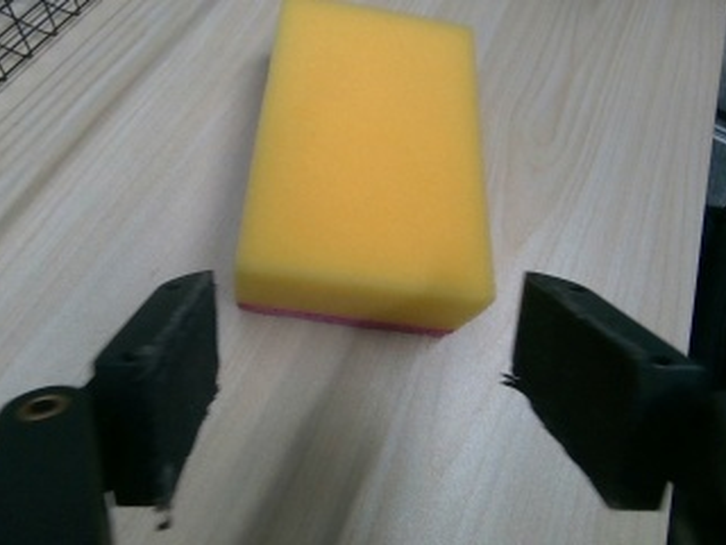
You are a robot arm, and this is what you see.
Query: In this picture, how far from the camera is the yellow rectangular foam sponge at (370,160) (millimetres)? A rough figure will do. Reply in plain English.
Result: Seen from the camera, the yellow rectangular foam sponge at (370,160) lies at a depth of 145 millimeters.
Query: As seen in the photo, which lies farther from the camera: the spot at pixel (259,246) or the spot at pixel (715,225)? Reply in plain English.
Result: Of the pair the spot at pixel (259,246) and the spot at pixel (715,225), the one farther out is the spot at pixel (715,225).
